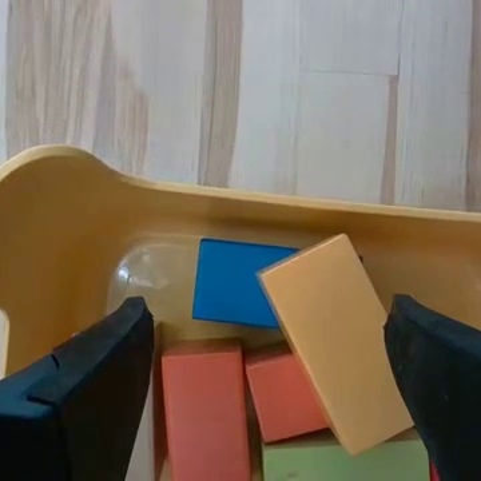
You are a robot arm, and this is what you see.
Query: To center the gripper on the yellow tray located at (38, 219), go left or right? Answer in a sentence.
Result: To center on the yellow tray located at (38, 219), the arm must translate left.
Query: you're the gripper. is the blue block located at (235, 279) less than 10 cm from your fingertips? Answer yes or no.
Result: yes
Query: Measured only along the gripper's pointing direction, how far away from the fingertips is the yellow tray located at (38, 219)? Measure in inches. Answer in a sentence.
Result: Counting only the direction the gripper points, the yellow tray located at (38, 219) is ahead of the jaw tips by 1.4 in.
